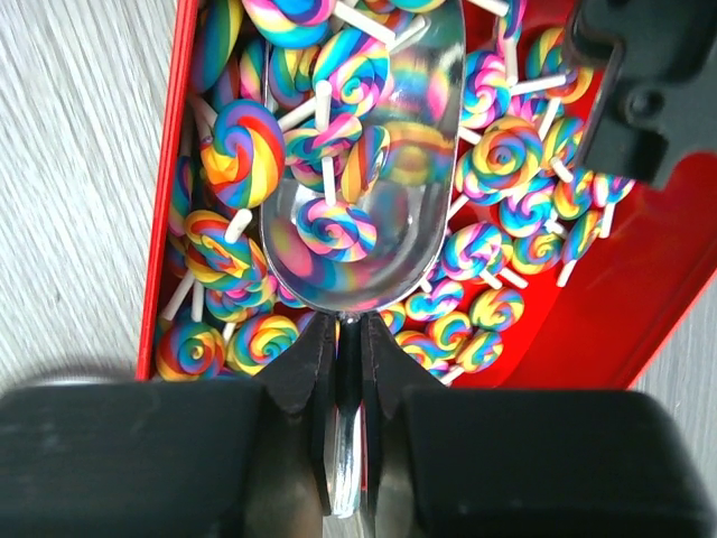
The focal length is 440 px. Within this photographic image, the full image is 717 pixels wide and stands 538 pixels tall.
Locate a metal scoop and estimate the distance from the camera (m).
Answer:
(420, 135), 0.134 m

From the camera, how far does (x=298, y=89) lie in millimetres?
133

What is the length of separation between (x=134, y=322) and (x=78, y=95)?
8.8cm

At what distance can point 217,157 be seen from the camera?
13.3 cm

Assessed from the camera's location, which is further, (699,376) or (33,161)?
(699,376)

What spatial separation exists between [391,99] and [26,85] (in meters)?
0.124

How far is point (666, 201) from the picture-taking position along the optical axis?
0.177 m

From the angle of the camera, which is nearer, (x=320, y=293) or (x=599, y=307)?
(x=320, y=293)

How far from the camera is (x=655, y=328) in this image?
175mm

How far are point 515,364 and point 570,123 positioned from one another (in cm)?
13.2

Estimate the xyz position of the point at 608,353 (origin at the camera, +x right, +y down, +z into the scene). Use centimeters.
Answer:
(11.0, 3.8, 19.3)

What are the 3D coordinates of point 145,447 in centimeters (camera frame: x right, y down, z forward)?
(-1.6, 1.3, 3.2)

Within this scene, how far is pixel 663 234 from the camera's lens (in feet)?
0.582

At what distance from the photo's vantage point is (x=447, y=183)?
135mm

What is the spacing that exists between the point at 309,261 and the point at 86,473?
108 mm

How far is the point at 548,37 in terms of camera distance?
154 mm

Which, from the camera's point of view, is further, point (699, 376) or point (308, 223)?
point (699, 376)

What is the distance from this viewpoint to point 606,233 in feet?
0.643
